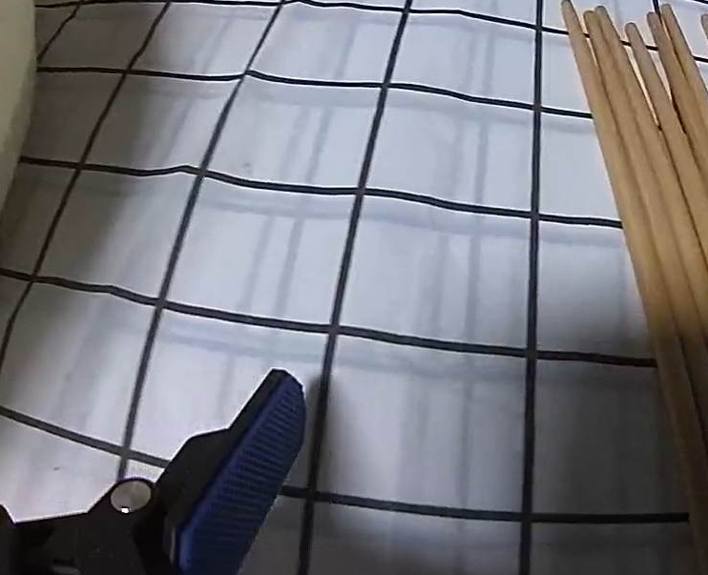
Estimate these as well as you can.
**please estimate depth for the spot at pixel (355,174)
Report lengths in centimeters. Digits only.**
16.0

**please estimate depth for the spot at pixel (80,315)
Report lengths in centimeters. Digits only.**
14.9

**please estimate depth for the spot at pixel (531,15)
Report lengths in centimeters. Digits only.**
18.4

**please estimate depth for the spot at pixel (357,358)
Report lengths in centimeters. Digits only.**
13.8

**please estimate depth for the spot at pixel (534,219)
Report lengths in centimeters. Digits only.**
14.9

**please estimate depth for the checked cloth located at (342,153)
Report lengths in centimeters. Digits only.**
16.4

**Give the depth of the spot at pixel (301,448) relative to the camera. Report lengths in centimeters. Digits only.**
13.0

